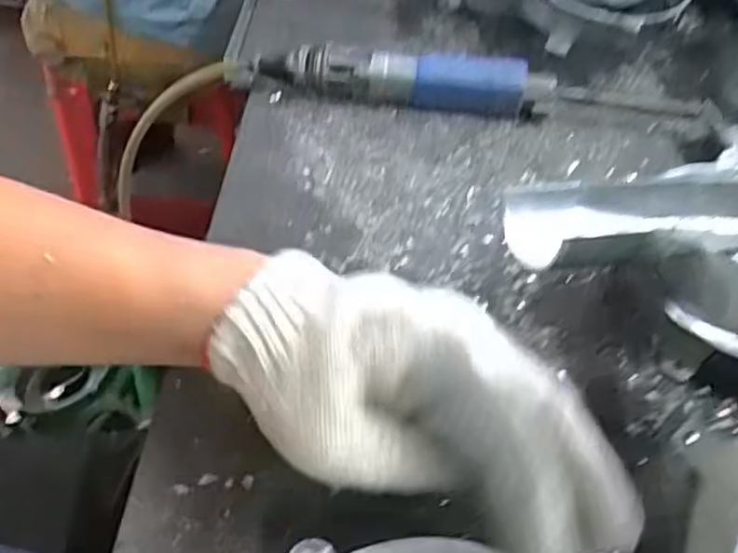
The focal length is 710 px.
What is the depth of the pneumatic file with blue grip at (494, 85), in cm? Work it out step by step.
Opposite edges: (226, 70), (706, 109)
Real size ~ 32.3 cm
Size in the image = sqrt((706 - 226)**2 + (109 - 70)**2) = 482 px
Depth = focal length * real size / size in the image = 710 * 32.3 / 482 = 47.6 cm
